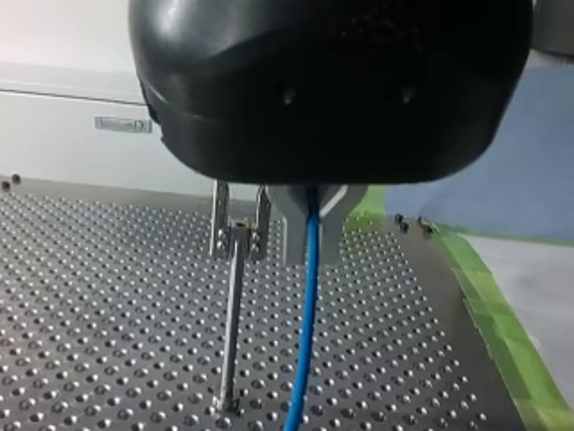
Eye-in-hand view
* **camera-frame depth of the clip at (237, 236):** 0.303 m
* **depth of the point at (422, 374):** 0.403 m
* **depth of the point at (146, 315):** 0.433 m
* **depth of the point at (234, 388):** 0.362 m
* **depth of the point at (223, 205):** 0.297 m
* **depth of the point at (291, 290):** 0.503 m
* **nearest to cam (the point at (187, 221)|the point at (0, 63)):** the point at (187, 221)
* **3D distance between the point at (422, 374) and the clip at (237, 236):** 0.193 m
